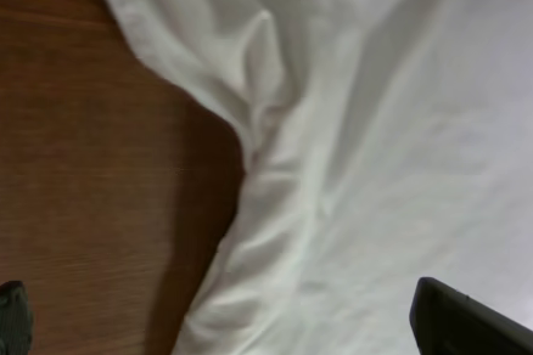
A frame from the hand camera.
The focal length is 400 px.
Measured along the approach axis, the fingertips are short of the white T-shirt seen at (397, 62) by 118 mm.
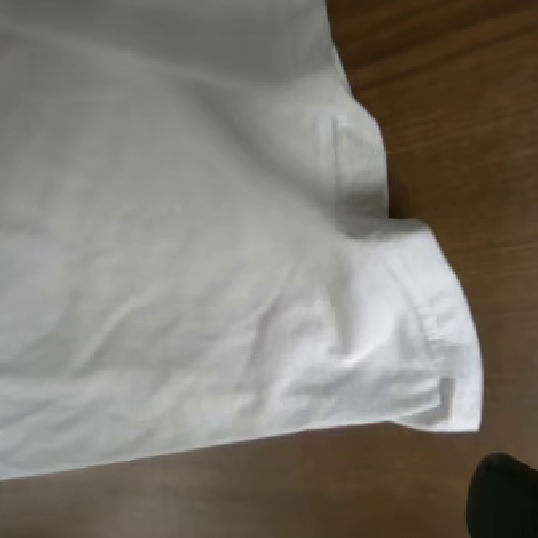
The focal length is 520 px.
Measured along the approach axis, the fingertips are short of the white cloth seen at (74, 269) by 193 mm.
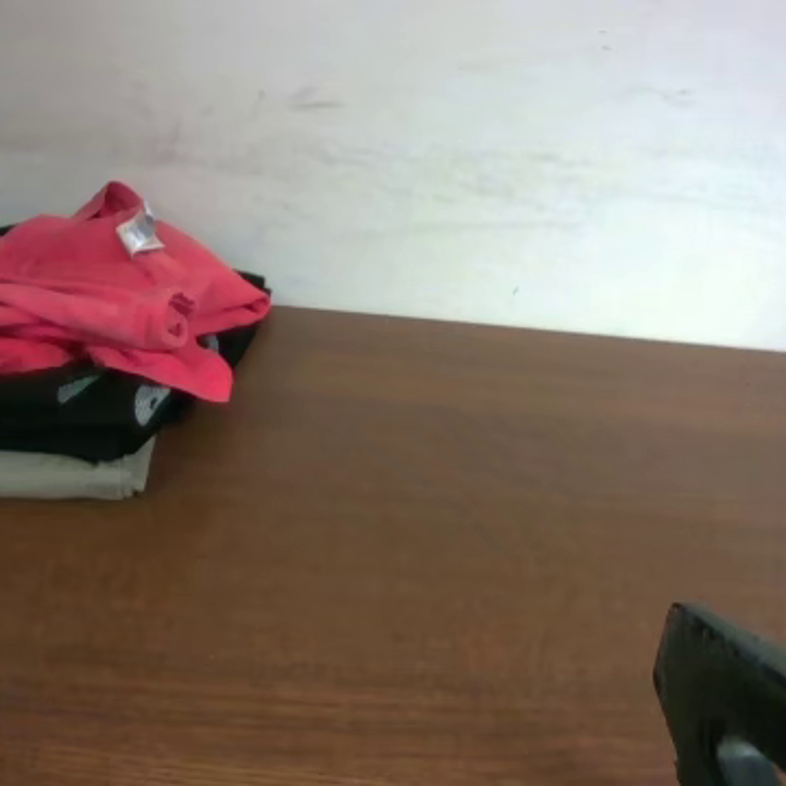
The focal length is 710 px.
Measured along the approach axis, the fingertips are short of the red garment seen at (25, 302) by 311 mm.
